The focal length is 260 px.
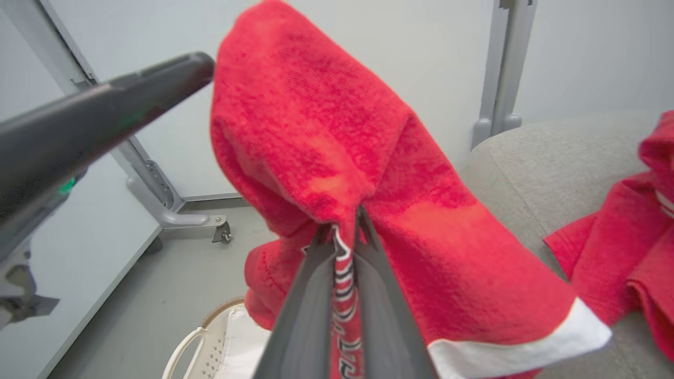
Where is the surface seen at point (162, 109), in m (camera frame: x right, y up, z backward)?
(-0.060, 0.027, -0.087)

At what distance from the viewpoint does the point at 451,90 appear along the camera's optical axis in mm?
585

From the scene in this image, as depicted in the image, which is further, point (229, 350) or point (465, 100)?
point (465, 100)

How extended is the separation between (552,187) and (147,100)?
13.41 inches

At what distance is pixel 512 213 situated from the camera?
280mm

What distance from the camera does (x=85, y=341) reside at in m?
0.601

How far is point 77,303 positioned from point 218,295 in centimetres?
29.3

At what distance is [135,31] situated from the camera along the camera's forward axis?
0.561 metres

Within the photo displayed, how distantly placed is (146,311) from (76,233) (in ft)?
0.819

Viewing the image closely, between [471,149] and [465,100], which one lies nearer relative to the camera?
[465,100]

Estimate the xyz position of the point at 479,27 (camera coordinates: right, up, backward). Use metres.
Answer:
(0.288, 0.324, -0.506)

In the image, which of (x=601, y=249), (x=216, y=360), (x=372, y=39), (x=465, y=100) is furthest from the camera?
(x=465, y=100)

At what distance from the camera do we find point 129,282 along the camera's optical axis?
0.731 m

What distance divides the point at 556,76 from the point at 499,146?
0.359m

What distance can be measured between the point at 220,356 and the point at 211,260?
1.142ft

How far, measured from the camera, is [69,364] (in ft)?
1.835

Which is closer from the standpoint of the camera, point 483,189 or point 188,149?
point 483,189

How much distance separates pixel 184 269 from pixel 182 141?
366mm

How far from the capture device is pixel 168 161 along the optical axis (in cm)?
79.0

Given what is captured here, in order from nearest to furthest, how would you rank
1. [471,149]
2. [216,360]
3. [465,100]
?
[216,360], [465,100], [471,149]

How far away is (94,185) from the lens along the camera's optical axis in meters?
0.595

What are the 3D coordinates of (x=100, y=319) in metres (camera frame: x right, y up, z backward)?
(-0.614, -0.341, -0.645)

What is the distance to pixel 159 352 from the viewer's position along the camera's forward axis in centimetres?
55.1
